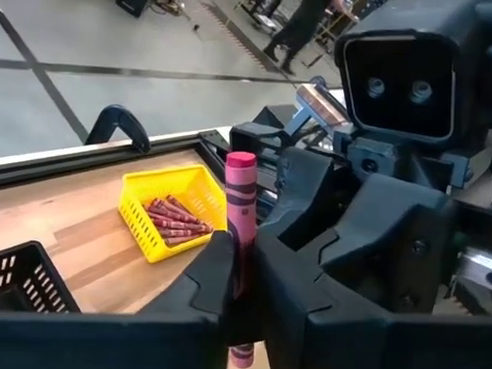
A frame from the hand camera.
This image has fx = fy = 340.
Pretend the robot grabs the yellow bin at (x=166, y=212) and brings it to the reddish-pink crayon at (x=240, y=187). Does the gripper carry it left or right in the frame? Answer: right
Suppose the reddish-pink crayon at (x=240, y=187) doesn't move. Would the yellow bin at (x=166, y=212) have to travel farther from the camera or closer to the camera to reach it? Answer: closer
